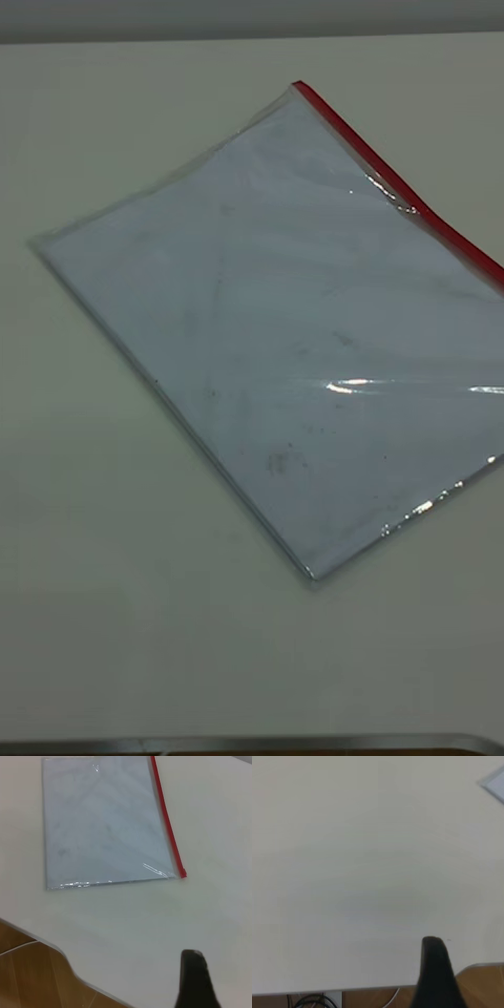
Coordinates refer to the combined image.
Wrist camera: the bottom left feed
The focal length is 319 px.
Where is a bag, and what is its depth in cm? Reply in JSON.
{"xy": [102, 825], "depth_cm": 59.6}
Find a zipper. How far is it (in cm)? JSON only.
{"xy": [167, 818], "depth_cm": 61.9}
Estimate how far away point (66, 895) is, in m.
0.516
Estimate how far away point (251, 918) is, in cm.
52.8
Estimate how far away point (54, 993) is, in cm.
125.9
